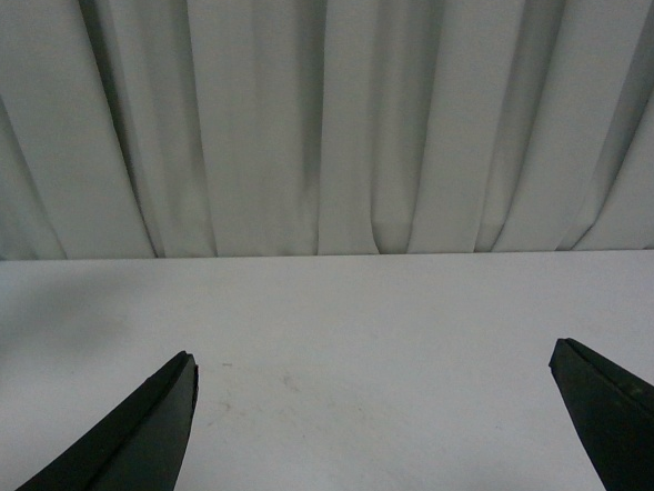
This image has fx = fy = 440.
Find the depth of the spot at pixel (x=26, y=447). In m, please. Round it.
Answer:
0.37m
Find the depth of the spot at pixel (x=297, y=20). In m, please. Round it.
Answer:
0.46m
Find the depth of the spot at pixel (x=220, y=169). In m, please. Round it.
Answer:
0.55m
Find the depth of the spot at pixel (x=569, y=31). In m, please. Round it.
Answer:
0.47m
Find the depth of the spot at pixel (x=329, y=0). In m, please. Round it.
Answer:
0.44m
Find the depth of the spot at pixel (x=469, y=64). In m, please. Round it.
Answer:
0.48m
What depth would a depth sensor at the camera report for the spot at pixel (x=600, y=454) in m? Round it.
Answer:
0.08m
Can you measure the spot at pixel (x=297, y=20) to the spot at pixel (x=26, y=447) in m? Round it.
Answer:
0.48m
